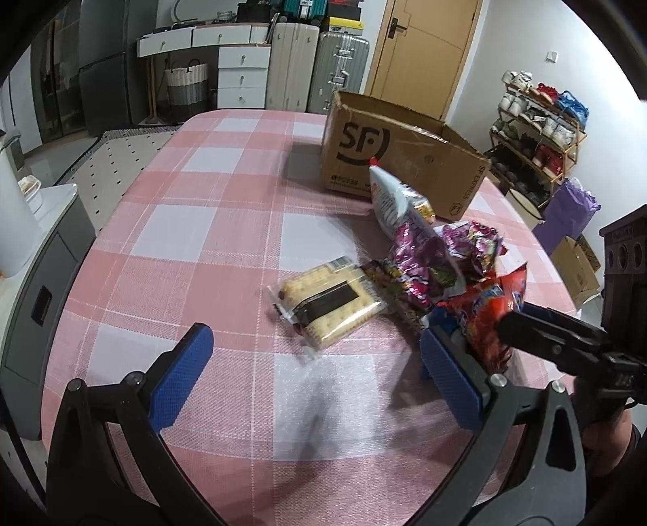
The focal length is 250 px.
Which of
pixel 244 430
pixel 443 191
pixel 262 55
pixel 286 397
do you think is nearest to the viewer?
pixel 244 430

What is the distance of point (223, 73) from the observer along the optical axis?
1.284 meters

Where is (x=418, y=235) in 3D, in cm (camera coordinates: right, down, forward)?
(8.4, -1.6, 19.1)

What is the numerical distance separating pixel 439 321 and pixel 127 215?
1.072 feet

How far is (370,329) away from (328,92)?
177.2cm

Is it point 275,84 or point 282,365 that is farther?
point 275,84

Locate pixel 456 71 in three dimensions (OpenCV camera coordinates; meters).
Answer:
(1.453, -1.896, 1.734)

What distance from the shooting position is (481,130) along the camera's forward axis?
173.9 cm

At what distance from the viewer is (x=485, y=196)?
16.02 inches

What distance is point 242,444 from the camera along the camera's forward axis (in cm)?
11.5

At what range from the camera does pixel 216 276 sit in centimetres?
19.5

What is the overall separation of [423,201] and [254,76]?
170.3 centimetres

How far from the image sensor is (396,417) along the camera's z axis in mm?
141

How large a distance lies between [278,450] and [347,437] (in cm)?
4.5

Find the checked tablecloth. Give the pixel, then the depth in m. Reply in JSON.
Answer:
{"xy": [194, 227], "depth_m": 0.227}

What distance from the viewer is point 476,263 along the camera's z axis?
200mm

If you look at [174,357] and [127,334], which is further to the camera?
[127,334]

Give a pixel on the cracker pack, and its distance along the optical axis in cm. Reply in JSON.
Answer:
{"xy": [330, 302], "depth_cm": 17.7}

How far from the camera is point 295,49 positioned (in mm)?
1225
